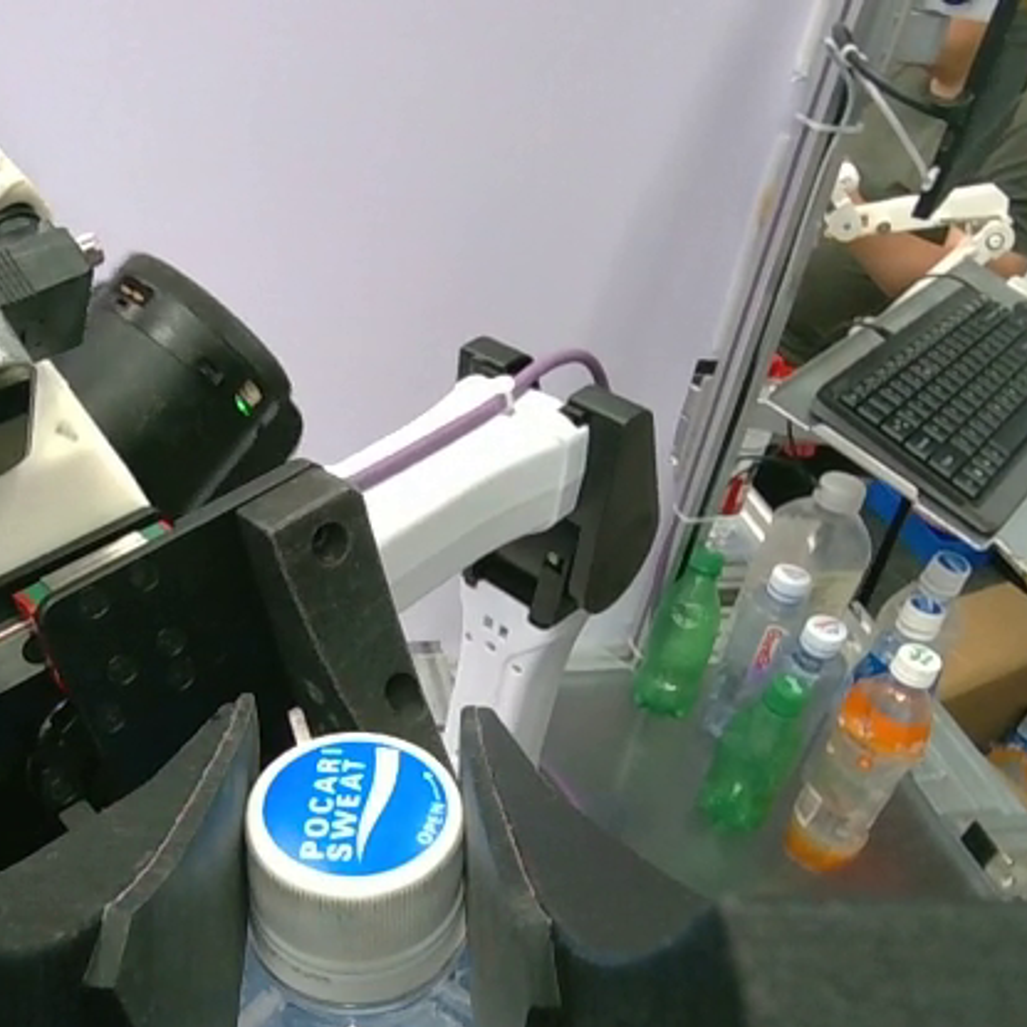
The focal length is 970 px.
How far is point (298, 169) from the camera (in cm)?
66.0
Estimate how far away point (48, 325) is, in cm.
15.4
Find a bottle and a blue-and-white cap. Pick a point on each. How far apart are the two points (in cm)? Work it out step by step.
Bottle: at (877, 741), depth ≈ 71.4 cm
Blue-and-white cap: at (355, 815), depth ≈ 12.9 cm
Gap across the image ≈ 36.4 cm
Depth gap = 71.4 - 12.9 = 58.5 cm
Distance = sqrt(gap across the image^2 + depth gap^2) = sqrt(36.4^2 + 58.5^2) = 68.9 cm
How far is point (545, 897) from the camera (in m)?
0.078
